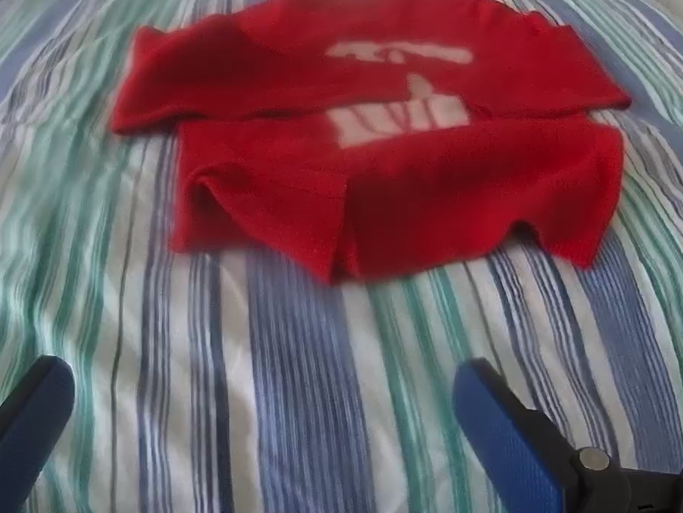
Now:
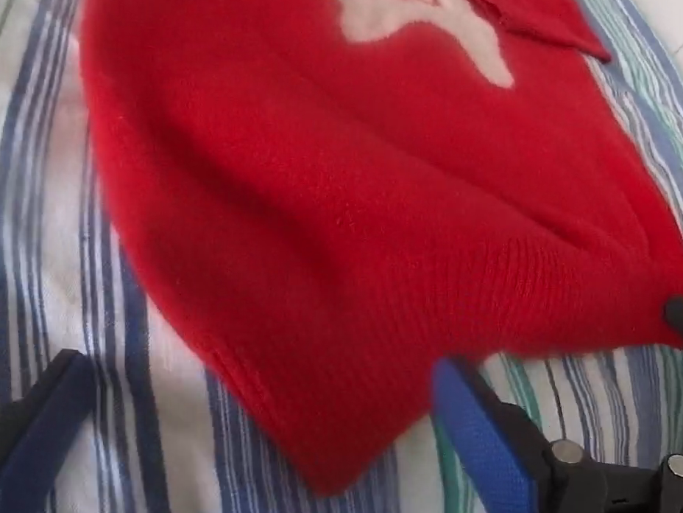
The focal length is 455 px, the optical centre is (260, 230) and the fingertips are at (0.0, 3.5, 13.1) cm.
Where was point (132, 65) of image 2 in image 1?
[212, 241]
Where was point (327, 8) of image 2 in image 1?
[339, 170]
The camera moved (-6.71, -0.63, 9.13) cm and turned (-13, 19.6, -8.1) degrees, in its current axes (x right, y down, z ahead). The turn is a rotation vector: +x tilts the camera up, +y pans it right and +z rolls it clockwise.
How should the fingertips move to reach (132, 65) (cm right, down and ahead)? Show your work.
Match in image 1: (212, 241)
Lens distortion: too large to triangulate
Depth by eye: about 13.9 cm
Right of the camera: about -4.2 cm
Down from the camera: about -5.4 cm
Offset = (right, down, depth) - fingertips = (-4.2, -5.4, 13.9) - (0.0, 3.5, 13.1) = (-4.2, -8.9, 0.8) cm
Between the fingers? no
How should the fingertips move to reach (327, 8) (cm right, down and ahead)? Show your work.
Match in image 1: (339, 170)
Lens distortion: noticeable, but triangulation still works here
Without the rotation = (339, 170) rotated by (13, -19.6, 8.1) degrees = (198, 61)
Parallax in x = 198 - 327 = -129 px
Pixels from centre = 198 - 260 = -62 px
Depth = (focal length * move right - pixels from centre * move ahead) / parallax = (455 * (-6.71) - (-62) * 9.13) / (-129) = (-3053.05 - (-566.06)) / (-129) = -2486.99 / (-129) = 19.3 cm
Right of the camera: about 3.1 cm
Down from the camera: about -10.4 cm
Offset = (right, down, depth) - fingertips = (3.1, -10.4, 19.3) - (0.0, 3.5, 13.1) = (3.1, -13.9, 6.2) cm
Between the fingers? no
